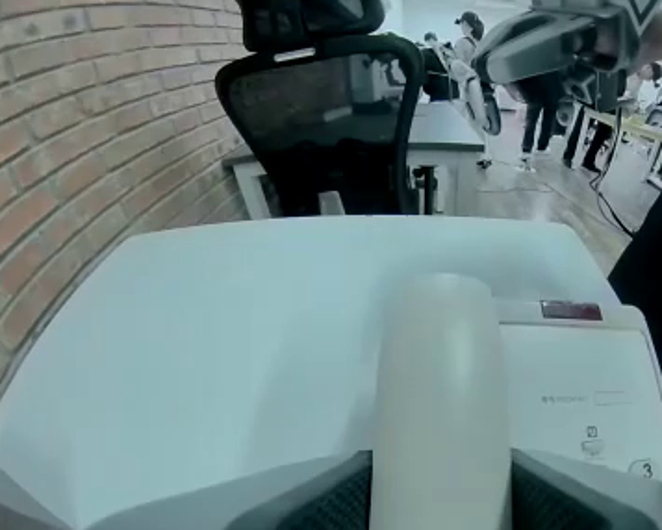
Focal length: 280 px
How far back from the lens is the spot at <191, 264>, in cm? The depth is 41.8 cm.
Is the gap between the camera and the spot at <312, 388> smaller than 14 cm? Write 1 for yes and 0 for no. 0
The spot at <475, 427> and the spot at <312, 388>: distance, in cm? Roughly 15.7 cm in a straight line.
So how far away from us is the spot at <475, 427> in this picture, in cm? Approximately 7.4 cm.
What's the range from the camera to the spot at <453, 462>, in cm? The spot at <453, 462> sits about 6.8 cm away.
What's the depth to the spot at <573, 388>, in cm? Somewhere near 9.4 cm.
